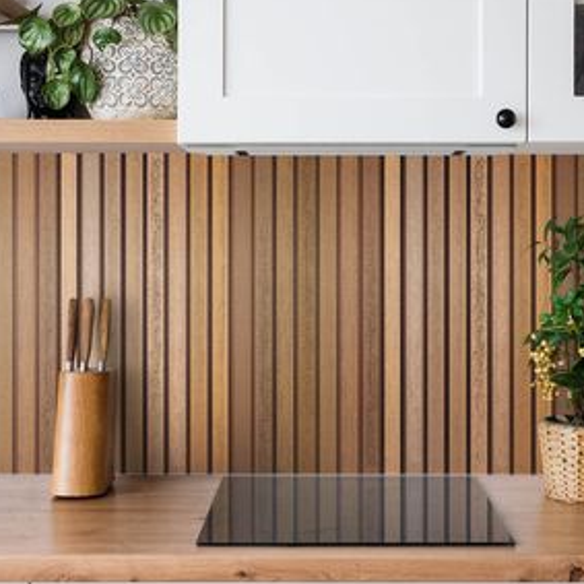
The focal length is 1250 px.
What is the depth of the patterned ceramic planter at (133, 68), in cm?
219.9
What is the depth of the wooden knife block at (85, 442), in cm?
222.9
